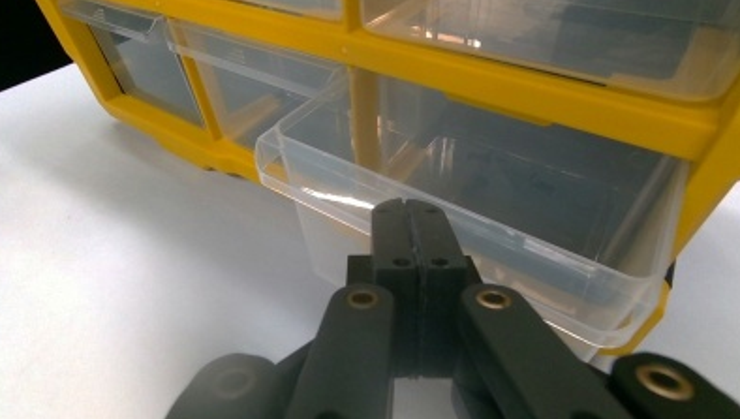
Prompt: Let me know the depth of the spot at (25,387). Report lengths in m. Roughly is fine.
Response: about 0.18 m

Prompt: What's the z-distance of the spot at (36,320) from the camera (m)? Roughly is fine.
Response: about 0.21 m

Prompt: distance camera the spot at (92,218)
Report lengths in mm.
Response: about 260 mm

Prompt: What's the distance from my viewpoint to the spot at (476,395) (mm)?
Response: about 69 mm

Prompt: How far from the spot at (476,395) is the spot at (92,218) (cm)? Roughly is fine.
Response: about 27 cm

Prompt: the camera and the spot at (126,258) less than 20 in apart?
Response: yes

